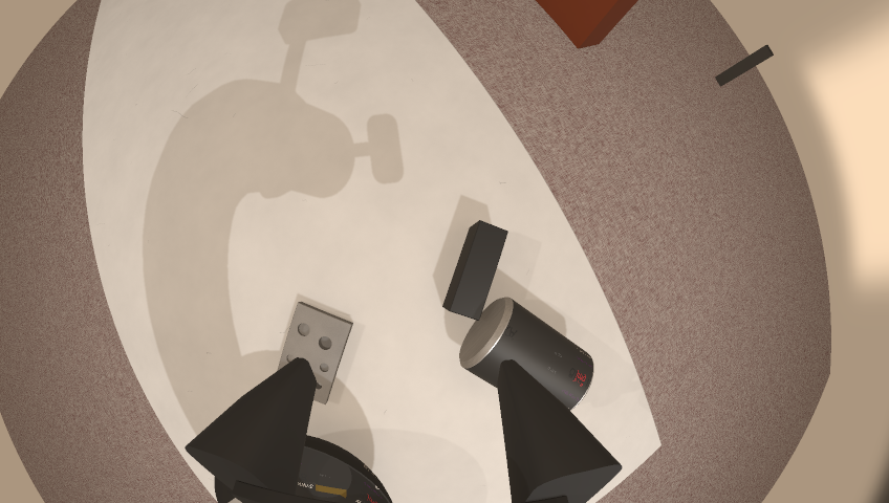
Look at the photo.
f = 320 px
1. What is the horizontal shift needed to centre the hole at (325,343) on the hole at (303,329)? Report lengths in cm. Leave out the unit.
2.4
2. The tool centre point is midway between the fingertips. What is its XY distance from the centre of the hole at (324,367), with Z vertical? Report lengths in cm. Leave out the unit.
8.8
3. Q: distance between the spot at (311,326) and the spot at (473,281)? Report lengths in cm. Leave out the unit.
15.5
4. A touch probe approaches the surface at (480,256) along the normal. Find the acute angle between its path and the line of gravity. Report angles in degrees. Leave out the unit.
0
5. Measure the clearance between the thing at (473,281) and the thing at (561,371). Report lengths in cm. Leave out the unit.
0.8
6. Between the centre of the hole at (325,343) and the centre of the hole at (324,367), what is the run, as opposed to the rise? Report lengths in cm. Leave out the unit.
2.4
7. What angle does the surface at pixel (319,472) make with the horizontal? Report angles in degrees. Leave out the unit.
0
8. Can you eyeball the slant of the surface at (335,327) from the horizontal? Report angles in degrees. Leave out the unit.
0
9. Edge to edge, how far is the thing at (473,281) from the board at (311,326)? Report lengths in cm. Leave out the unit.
8.7
